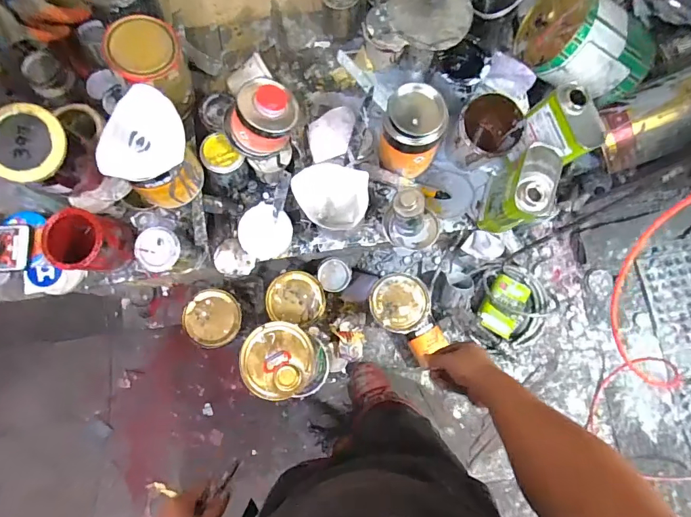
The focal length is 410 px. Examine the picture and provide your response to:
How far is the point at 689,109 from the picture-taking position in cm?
80.3

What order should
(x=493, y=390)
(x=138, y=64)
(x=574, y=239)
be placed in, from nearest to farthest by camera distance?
(x=493, y=390) → (x=138, y=64) → (x=574, y=239)

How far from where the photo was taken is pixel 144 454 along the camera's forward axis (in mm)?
1296

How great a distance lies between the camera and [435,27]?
54.6 cm

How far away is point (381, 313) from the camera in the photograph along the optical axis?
1145 millimetres

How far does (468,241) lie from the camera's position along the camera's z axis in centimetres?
129.9

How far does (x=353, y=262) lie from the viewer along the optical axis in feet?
4.556

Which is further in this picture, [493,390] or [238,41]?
[238,41]

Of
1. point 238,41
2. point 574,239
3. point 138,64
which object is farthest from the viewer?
point 574,239

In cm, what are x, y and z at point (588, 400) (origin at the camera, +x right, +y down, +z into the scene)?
(79.3, 46.3, 134.2)

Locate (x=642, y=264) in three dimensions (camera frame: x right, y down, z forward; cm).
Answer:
(101.4, 1.9, 140.6)

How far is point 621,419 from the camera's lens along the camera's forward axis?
1352mm

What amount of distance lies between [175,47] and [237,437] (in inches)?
43.74

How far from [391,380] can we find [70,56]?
3.905 ft

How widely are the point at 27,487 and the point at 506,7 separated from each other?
1.846 m

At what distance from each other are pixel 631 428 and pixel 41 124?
5.702 ft

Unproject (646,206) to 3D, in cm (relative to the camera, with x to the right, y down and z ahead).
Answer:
(90.4, -15.7, 123.6)

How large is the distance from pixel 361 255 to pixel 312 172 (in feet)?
2.517

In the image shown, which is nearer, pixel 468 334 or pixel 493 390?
pixel 493 390

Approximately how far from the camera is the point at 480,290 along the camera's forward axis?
1.354 meters

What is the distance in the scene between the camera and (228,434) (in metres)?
1.298

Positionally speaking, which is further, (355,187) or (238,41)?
(238,41)

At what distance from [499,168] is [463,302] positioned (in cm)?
56.2
